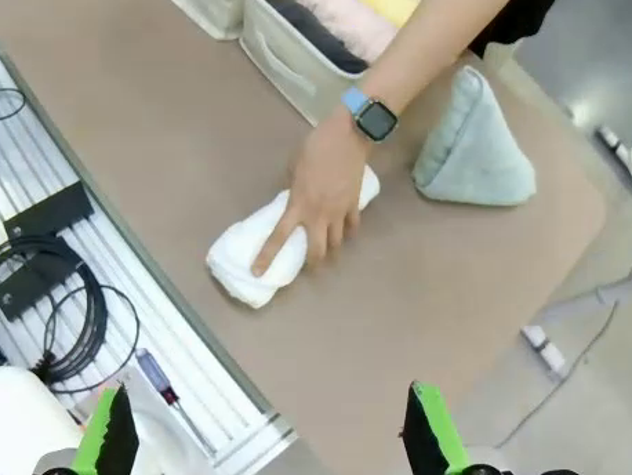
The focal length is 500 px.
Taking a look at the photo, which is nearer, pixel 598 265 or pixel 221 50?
pixel 221 50

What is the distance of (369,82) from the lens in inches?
19.57

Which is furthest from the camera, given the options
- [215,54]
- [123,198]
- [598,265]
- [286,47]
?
[598,265]

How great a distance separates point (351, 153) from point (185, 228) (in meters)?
0.22

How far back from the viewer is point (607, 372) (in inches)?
61.56

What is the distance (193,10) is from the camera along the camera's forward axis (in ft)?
2.14

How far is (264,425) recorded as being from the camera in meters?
0.68

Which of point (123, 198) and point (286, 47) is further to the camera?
point (123, 198)

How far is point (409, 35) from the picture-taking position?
49.6 centimetres

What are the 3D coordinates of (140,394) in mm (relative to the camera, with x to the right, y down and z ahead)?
(-251, 226, 667)

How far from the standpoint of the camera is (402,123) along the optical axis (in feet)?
2.13

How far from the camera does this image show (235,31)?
0.64 meters

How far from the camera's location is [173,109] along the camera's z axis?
618 mm

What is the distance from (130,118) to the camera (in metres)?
0.61

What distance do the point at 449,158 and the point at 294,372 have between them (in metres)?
0.30

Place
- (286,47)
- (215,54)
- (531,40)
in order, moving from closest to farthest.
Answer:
(286,47), (215,54), (531,40)

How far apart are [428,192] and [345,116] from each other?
168 millimetres

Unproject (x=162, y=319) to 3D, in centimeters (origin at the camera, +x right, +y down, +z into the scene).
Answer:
(-22.1, 11.9, 69.3)

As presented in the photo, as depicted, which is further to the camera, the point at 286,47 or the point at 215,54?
the point at 215,54

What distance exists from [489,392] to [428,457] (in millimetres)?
1543

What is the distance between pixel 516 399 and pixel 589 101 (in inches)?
47.28

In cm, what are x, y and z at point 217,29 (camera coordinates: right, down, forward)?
(-13.2, -28.8, 64.4)

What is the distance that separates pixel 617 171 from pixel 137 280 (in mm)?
1809
